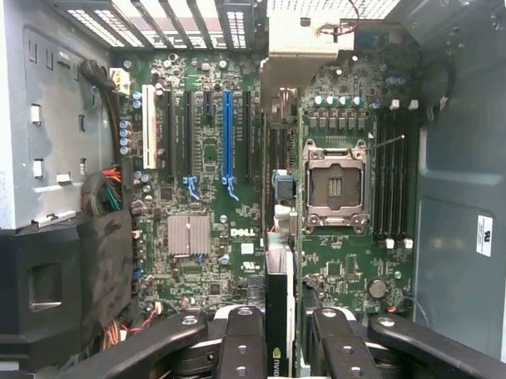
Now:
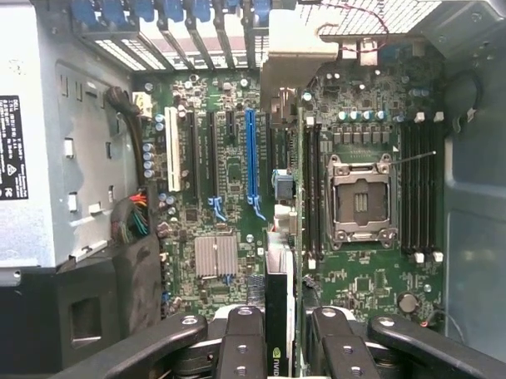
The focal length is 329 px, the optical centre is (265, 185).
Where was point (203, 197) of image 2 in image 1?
[178, 176]
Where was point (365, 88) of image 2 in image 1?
[343, 74]
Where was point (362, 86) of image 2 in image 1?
[339, 72]
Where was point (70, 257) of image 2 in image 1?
[32, 222]
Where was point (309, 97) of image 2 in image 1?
hidden
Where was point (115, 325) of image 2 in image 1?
[77, 292]
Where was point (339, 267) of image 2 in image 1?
[311, 250]
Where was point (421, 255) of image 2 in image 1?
[391, 241]
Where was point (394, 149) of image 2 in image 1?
[370, 135]
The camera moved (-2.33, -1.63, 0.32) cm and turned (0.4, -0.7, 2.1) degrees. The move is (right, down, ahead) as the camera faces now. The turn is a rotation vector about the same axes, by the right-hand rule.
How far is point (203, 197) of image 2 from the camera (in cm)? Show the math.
In image 1: (178, 176)
Lens distortion: small
Without the rotation = (178, 176) rotated by (-0.4, 0.7, -2.1) degrees = (182, 181)
Parallax in x = 182 − 203 = -21 px
Pixels from centre = 182 − 265 = -83 px
Depth = (focal length × move right − pixels from centre × move ahead) ÷ parallax = (329 × (-2.33) − (-83) × 0.32) ÷ (-21) = (-766.57 − (-26.56)) ÷ (-21) = -740.01 ÷ (-21) = 35.2 cm
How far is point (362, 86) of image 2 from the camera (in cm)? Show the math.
In image 1: (339, 72)
Lens distortion: small
Without the rotation = (339, 72) rotated by (-0.4, 0.7, -2.1) degrees = (339, 72)
Parallax in x = 339 − 362 = -23 px
Pixels from centre = 339 − 265 = 74 px
Depth = (focal length × move right − pixels from centre × move ahead) ÷ parallax = (329 × (-2.33) − 74 × 0.32) ÷ (-23) = (-766.57 − 23.68) ÷ (-23) = -790.25 ÷ (-23) = 34.4 cm
